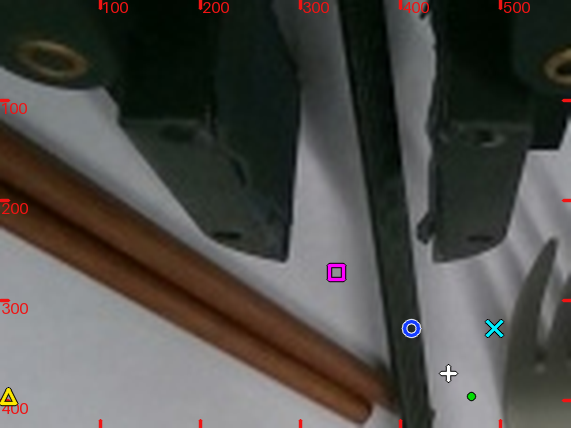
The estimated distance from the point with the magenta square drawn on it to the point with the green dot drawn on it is 3.2 cm.
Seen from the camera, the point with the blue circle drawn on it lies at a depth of 12.7 cm.
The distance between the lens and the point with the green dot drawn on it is 13.4 cm.
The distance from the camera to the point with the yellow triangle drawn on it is 13.7 cm.
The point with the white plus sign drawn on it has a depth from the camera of 13.2 cm.
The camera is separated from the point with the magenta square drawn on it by 12.7 cm.
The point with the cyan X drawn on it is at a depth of 12.9 cm.
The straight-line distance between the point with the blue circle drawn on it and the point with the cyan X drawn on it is 1.4 cm.
